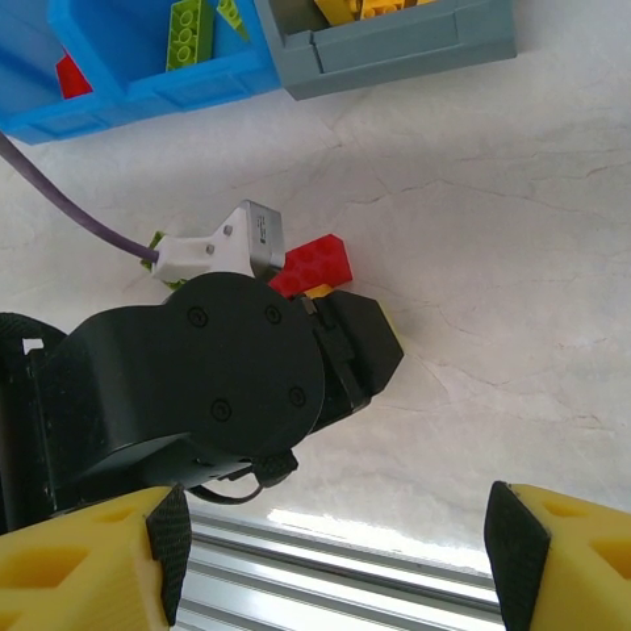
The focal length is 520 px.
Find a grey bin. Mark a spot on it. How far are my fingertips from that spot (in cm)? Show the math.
Where the fingertips would meet: pixel (336, 512), depth ≈ 9.3 cm
Grey bin: pixel (441, 36), depth ≈ 30.5 cm
Ahead = object depth - fingertip depth = 30.5 - 9.3 = 21.2 cm
Right of the fingertips ≈ 6.6 cm
Down from the fingertips ≈ -20.3 cm
Straight-line distance = sqrt(ahead^2 + right^2 + down^2) = sqrt(21.2^2 + 6.6^2 + (-20.3)^2) = 30.1 cm
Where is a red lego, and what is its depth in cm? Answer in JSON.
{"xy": [317, 263], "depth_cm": 35.9}
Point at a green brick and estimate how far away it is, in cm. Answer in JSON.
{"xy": [189, 25], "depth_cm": 43.3}
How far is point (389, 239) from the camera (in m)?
0.359
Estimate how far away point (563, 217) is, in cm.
31.2
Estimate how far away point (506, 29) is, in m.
0.290
